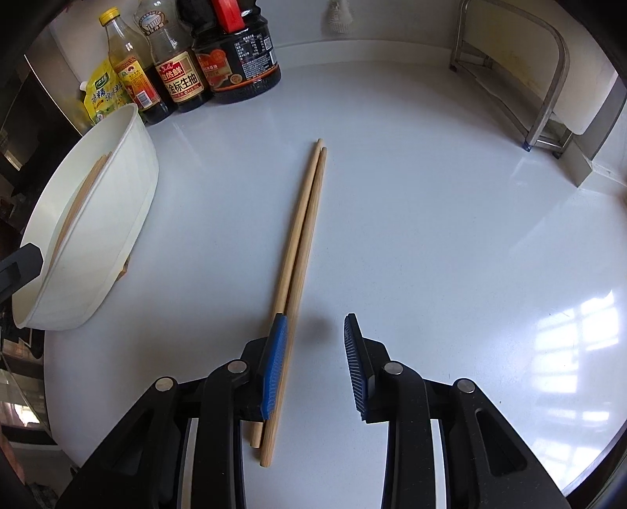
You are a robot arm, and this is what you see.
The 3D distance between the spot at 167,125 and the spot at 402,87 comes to 33.4 centimetres.
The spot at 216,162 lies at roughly 20.5 centimetres from the camera.
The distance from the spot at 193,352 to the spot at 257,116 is 24.4 centimetres.
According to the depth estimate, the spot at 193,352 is 14.0 centimetres from the camera.
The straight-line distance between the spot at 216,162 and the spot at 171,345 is 16.9 centimetres.
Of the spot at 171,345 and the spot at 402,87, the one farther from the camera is the spot at 402,87.
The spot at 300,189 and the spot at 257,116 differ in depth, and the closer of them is the spot at 300,189.
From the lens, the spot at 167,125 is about 26.7 centimetres away.
